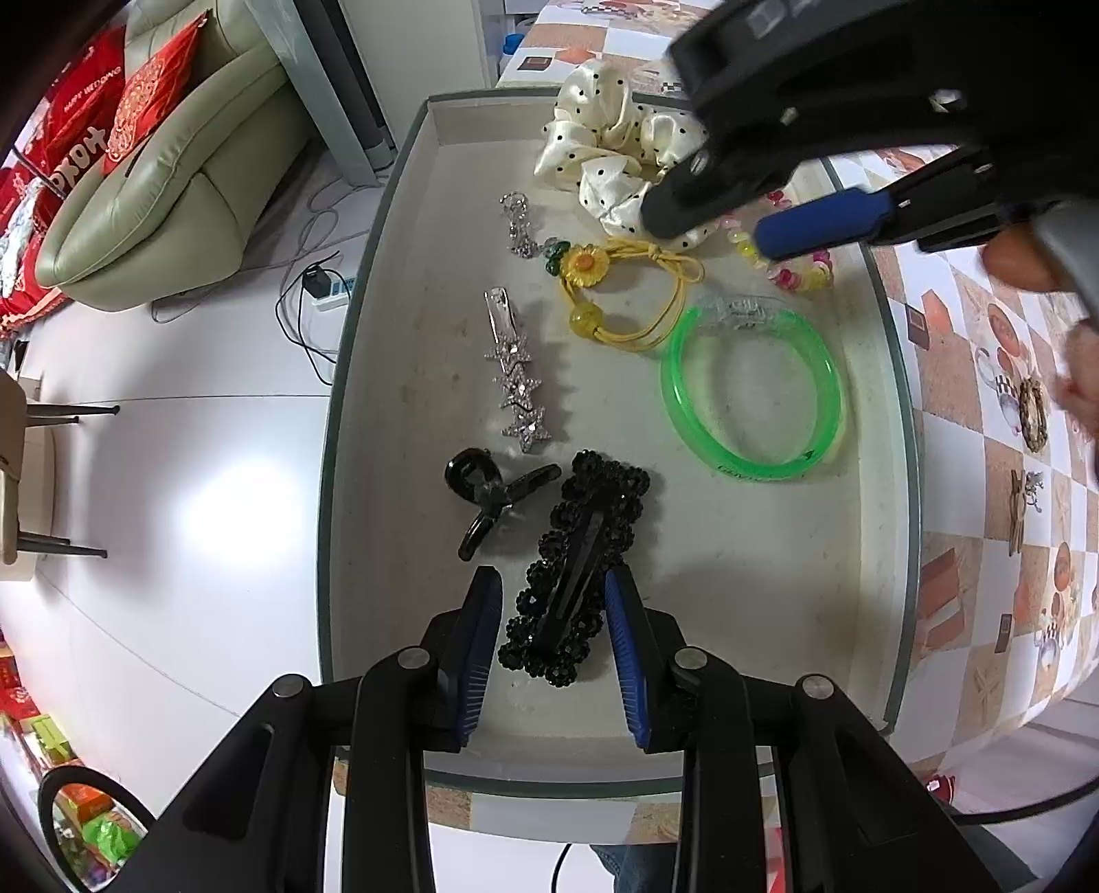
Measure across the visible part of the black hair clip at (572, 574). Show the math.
Real span ≈ 8.0 cm
Edges: (535, 677), (615, 461)
Apparent span = √((615 - 535)² + (677 - 461)²) = 230 px
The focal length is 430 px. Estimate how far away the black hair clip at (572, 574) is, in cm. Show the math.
Distance from the camera = focal length · real span / apparent span = 430 · 8.0 / 230 = 15.0 cm
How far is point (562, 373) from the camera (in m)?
0.155
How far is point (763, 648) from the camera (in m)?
0.141
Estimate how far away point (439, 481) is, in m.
0.150
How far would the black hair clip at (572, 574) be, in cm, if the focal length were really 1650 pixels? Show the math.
Distance from the camera = focal length · real span / apparent span = 1650 · 8.0 / 230 = 57.4 cm
